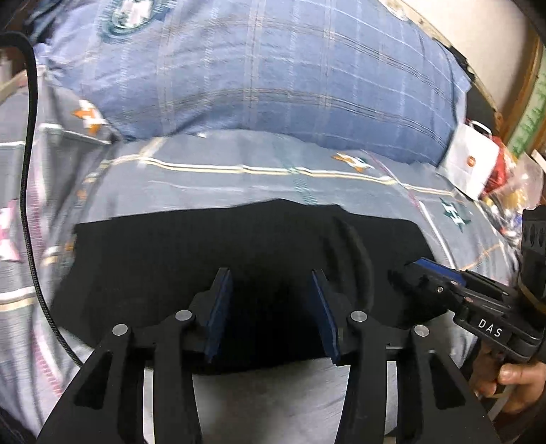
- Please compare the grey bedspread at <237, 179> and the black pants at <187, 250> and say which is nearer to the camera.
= black pants
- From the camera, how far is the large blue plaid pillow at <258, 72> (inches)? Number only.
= 13.1
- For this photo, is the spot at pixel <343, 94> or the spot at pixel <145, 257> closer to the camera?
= spot at pixel <145, 257>
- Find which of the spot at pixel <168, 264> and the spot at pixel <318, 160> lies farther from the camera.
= spot at pixel <318, 160>
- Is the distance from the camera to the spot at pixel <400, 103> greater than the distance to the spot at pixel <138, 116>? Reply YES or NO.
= YES.
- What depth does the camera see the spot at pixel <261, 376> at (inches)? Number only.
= 5.3
